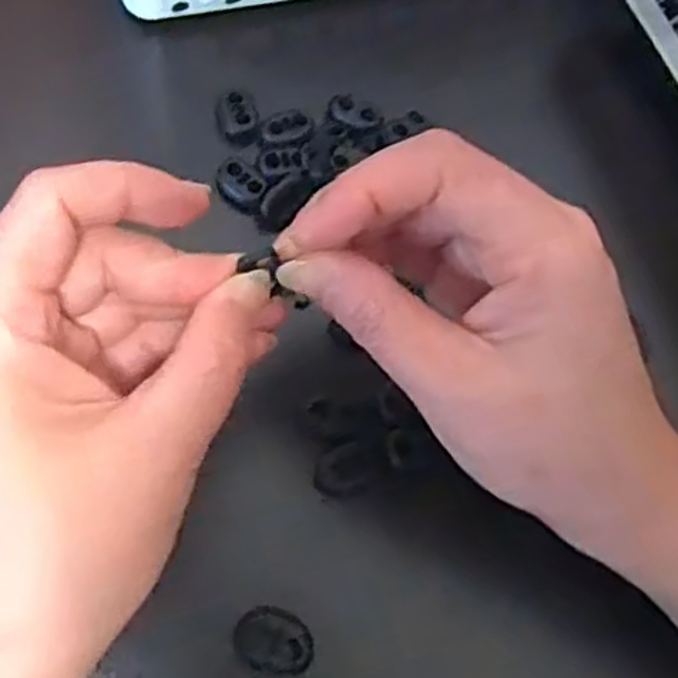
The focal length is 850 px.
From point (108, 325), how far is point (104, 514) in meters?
0.057

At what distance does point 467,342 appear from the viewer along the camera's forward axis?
0.738 feet

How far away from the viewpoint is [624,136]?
35.9 cm

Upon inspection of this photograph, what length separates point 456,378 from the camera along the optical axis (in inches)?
8.73

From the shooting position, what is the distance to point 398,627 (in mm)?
347

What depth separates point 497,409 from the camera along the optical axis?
22.3cm

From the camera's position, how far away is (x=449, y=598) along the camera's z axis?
0.347 meters

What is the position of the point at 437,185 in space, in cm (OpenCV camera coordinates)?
(2.3, -3.8, 20.9)

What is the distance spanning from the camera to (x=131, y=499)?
19.1 centimetres

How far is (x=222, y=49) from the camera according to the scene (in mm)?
342

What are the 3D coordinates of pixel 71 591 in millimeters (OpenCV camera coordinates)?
(-56, 51, 184)

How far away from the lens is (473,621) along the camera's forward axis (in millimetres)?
345

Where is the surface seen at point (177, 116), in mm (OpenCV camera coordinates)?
(-66, -91, 334)

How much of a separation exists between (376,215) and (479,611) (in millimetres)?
185
